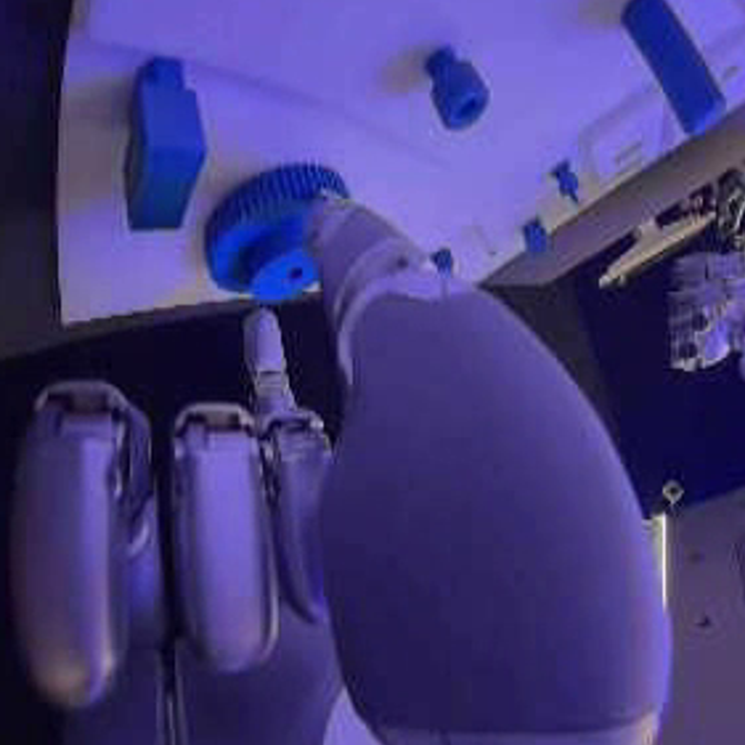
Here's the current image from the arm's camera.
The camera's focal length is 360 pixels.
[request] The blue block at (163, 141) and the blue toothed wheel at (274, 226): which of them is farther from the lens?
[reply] I'd go with the blue toothed wheel.
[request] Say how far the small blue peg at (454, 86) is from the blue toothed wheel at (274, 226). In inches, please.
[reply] 3 in or so.
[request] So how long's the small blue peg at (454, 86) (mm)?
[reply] Best guess, 18 mm.
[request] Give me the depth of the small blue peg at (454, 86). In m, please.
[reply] Approximately 0.07 m.
